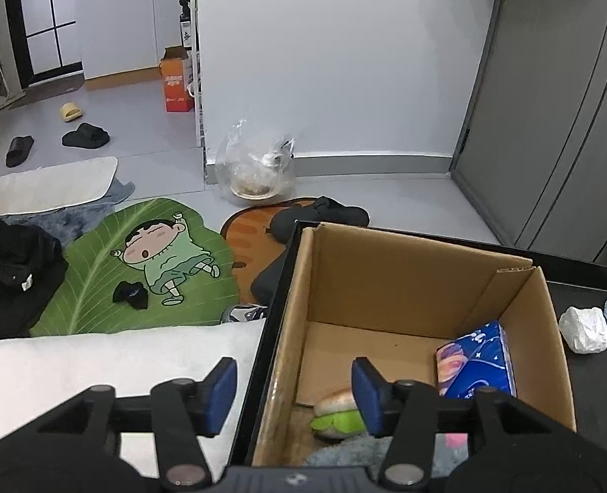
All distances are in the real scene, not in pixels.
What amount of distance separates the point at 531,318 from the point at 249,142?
940 mm

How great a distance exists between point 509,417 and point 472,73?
1302 millimetres

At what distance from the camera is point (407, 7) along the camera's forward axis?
2.952 ft

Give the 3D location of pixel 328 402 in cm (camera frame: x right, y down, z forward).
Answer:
(1.4, 8.5, 19.1)

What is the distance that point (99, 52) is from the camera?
5.624ft

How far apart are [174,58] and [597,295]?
5.385 ft

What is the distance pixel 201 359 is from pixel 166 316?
59.1 cm

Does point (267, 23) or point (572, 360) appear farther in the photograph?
point (267, 23)

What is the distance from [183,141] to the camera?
137.7 cm

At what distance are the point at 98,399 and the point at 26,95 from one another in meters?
2.853

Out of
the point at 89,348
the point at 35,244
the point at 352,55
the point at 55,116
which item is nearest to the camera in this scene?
the point at 89,348

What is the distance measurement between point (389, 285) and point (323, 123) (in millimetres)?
992

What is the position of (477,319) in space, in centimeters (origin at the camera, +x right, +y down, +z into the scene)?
(12.5, 5.1, 24.3)

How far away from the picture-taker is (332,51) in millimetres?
975

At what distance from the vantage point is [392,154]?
125.3 centimetres

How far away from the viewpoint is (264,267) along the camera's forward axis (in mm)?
923

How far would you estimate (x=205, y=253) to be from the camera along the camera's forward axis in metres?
0.942

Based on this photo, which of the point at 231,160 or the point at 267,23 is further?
the point at 231,160

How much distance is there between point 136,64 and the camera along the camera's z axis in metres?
1.840

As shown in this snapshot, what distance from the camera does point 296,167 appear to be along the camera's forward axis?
3.948 ft

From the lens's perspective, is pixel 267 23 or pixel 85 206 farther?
pixel 85 206

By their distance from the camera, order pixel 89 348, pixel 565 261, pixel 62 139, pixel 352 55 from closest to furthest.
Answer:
pixel 89 348, pixel 565 261, pixel 352 55, pixel 62 139

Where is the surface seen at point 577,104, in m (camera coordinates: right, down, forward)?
(0.700, -0.381, 0.713)
